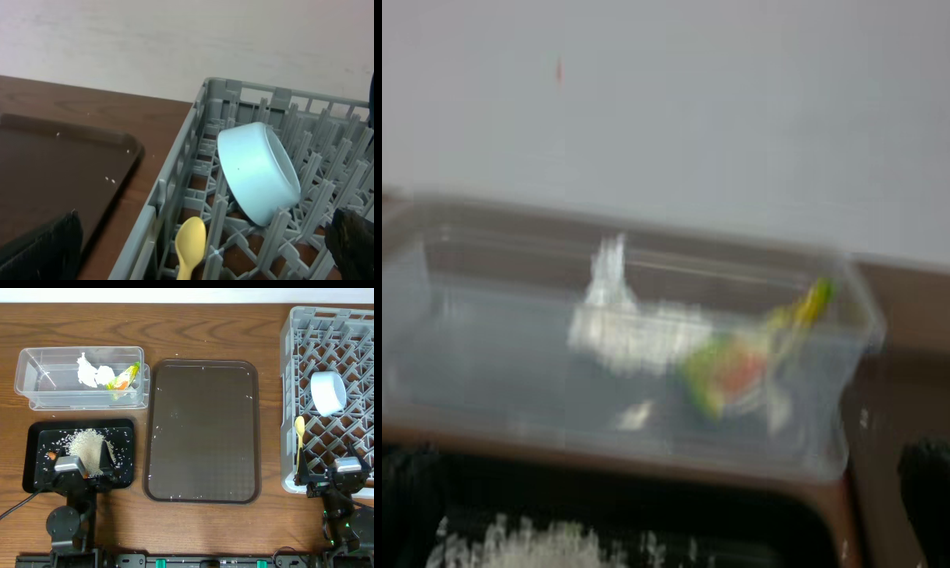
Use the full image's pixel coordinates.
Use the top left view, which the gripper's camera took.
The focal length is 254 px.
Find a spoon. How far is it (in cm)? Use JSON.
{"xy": [190, 245], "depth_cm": 24.5}
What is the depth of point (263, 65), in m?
0.56
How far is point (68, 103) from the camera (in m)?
0.54
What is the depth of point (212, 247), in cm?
23.7
